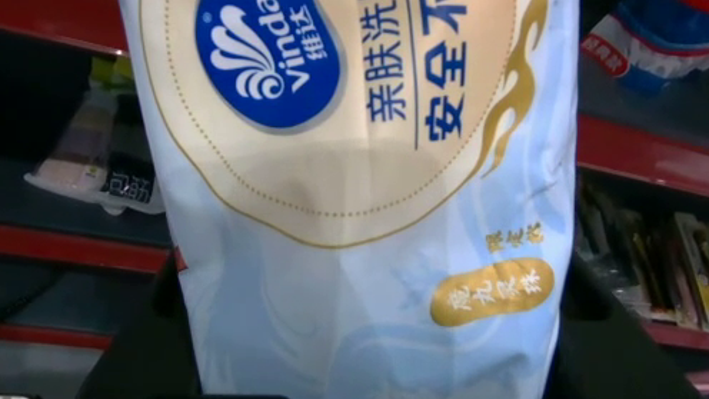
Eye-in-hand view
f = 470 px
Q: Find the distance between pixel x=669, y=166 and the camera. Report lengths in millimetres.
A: 435 mm.
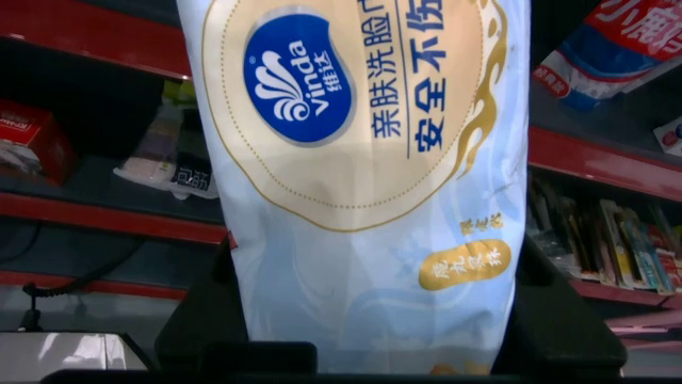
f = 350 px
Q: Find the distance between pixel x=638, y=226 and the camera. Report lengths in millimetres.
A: 994 mm.
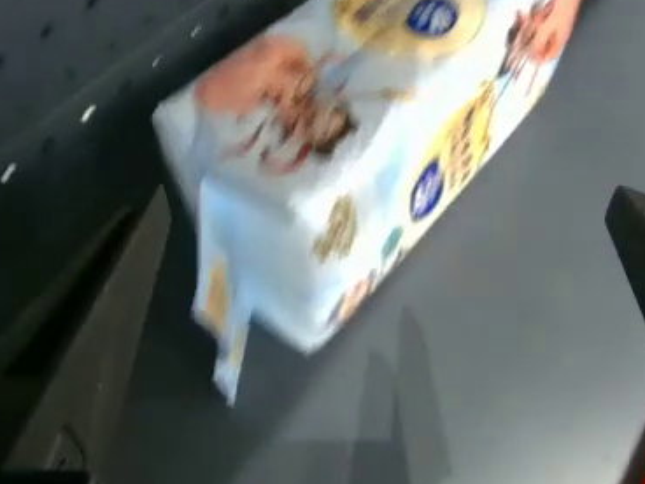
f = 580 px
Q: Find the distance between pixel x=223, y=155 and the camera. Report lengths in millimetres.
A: 187 mm.
